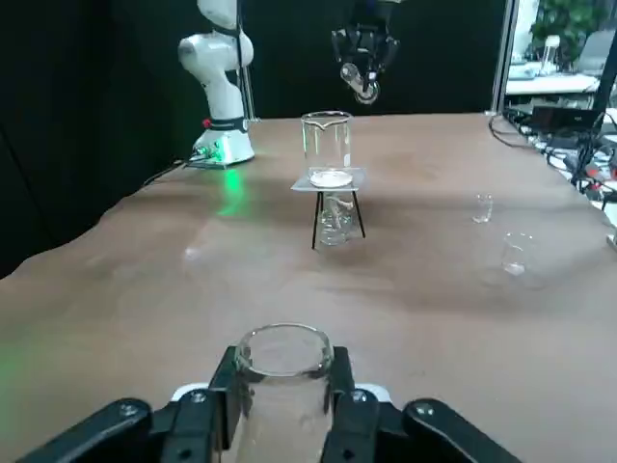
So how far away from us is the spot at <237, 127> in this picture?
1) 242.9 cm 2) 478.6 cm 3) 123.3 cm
3
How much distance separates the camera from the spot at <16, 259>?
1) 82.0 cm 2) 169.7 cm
1
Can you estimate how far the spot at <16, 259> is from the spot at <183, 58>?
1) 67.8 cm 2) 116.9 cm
1
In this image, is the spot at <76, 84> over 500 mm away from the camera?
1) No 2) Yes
2
